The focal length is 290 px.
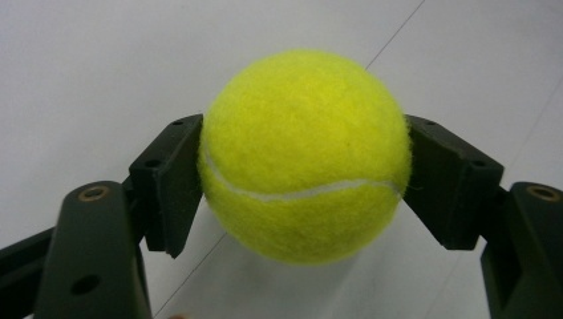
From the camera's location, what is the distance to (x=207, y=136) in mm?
88

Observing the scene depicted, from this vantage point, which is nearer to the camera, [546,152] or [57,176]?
[57,176]

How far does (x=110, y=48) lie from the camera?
5.91 inches

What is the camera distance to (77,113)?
13.9 cm

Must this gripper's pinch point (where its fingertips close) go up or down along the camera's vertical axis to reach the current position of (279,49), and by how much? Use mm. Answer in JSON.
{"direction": "up", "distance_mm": 56}

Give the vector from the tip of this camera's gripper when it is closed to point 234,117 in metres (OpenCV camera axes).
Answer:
(-0.018, -0.007, -0.026)

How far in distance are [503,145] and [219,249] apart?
0.523 feet

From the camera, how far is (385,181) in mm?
77

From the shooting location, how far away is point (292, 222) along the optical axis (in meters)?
0.075

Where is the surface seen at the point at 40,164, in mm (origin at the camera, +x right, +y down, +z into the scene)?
(-110, 2, 131)

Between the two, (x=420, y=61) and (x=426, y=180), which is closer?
(x=426, y=180)

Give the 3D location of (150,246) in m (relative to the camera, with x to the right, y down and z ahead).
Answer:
(-0.037, 0.025, 0.081)

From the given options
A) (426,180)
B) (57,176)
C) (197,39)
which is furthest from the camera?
(197,39)

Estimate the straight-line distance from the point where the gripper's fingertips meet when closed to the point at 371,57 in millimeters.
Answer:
91

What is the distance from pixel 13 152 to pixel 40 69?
0.044 meters

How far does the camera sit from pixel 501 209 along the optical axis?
73 millimetres

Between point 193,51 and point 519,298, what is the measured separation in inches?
6.33

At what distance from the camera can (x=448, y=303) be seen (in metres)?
0.131

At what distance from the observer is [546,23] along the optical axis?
0.604 feet

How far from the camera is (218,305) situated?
0.398ft

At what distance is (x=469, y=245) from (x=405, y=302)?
0.199 ft

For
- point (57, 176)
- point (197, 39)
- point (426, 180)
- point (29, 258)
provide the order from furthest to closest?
point (197, 39) → point (57, 176) → point (426, 180) → point (29, 258)

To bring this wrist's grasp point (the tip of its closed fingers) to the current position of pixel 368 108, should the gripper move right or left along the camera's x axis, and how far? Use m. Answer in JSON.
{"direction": "right", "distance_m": 0.019}

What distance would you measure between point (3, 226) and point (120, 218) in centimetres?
10.2

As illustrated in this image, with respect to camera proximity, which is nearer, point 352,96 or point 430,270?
point 352,96

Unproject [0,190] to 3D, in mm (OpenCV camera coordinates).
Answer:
(-124, 14, 126)
